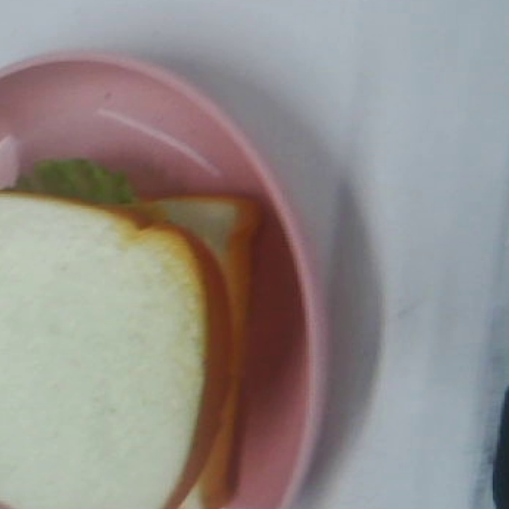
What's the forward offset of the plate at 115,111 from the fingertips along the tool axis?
about 17.6 centimetres
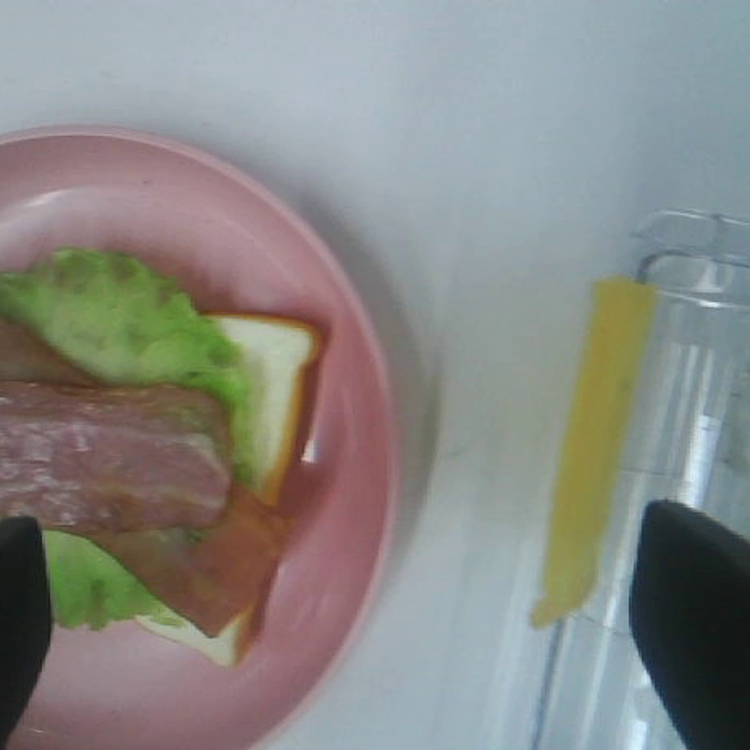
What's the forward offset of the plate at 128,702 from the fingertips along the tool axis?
about 11.2 centimetres
